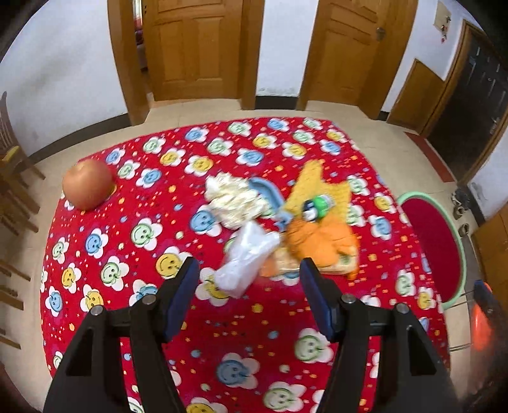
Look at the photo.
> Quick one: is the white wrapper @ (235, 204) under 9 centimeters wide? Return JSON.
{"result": true}
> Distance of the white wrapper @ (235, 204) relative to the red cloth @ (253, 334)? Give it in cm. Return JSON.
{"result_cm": 12}
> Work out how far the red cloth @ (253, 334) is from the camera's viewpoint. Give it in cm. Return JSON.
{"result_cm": 15}
